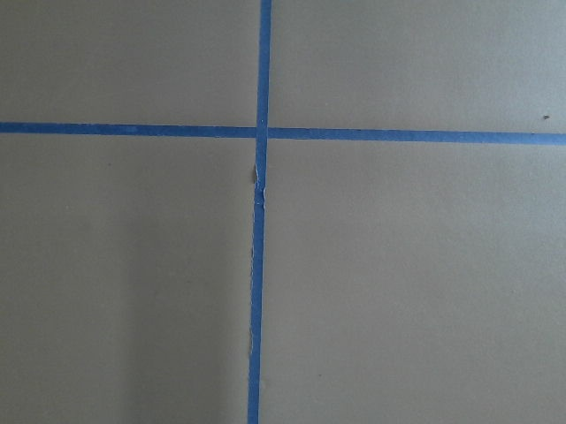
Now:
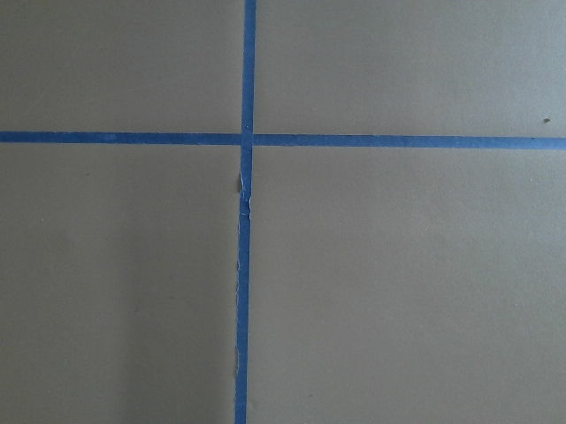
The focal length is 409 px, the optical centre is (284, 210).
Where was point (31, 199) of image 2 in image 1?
[56, 187]
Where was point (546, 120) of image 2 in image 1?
[546, 117]
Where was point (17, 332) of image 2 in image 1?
[42, 314]
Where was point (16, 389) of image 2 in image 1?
[41, 367]
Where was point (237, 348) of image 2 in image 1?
[251, 330]
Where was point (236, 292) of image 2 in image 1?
[250, 277]
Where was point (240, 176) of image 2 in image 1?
[255, 167]
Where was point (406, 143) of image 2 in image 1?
[413, 137]
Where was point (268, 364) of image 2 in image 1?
[280, 345]
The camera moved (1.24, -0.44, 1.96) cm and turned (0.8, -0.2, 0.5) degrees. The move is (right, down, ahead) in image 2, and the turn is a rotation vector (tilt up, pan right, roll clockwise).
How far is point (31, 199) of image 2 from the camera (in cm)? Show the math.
In image 1: (56, 187)
Lens distortion: small
With the camera's turn undone = (56, 187) rotated by (-0.8, 0.2, -0.5) degrees = (58, 195)
Parallax in x = 58 - 31 = 27 px
Pixels from centre = 58 - 284 = -226 px
Depth = (focal length * move right - pixels from centre * move ahead) / parallax = (409 * 1.24 - (-226) * 1.96) / 27 = (507.16 - (-442.96)) / 27 = 950.12 / 27 = 35.2 cm
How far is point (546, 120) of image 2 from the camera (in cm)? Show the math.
In image 1: (546, 117)
Lens distortion: small
With the camera's turn undone = (546, 117) rotated by (-0.8, 0.2, -0.5) degrees = (546, 121)
Parallax in y = 121 - 120 = 1 px, too small to triangulate
Depth ≈ 35.3 cm
